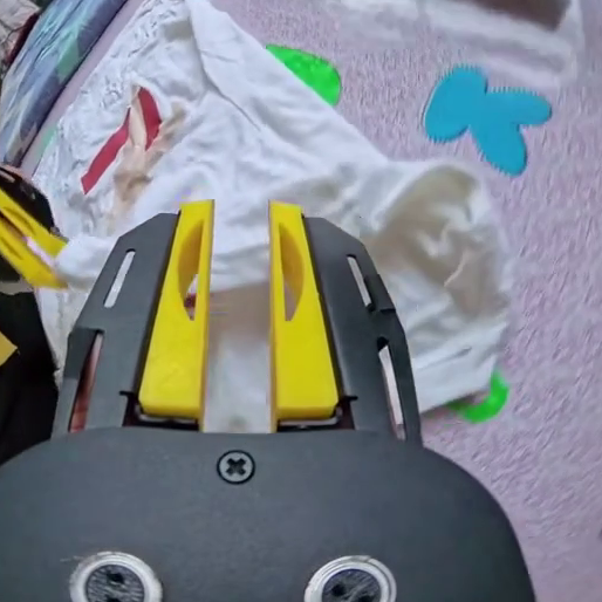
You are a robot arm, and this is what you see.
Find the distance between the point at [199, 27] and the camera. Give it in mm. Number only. 323
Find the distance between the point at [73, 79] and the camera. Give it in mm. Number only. 572
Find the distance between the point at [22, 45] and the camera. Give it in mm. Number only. 946
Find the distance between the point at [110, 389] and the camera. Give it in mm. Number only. 61
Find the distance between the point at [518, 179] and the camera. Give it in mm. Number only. 214
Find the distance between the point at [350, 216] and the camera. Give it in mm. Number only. 236
